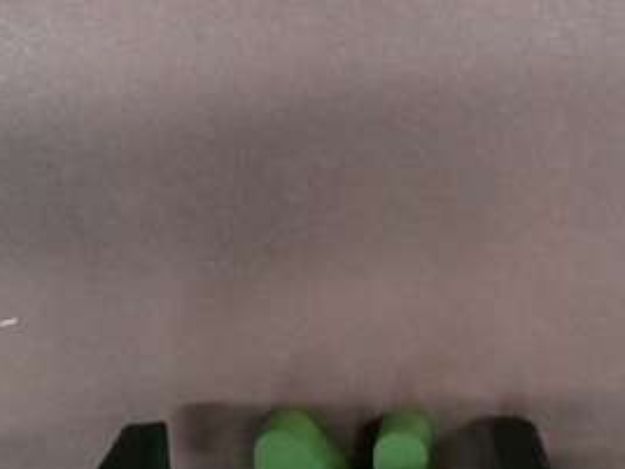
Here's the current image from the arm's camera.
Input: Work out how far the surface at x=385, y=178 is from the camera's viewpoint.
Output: About 0.151 m.
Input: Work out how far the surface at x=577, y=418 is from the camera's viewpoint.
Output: About 0.154 m.
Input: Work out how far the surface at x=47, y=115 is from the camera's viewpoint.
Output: About 0.159 m.
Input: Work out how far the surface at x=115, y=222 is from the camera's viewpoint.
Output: About 0.161 m.
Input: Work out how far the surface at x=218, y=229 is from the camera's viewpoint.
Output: About 0.158 m.
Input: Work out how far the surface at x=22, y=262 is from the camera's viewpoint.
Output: About 0.166 m.
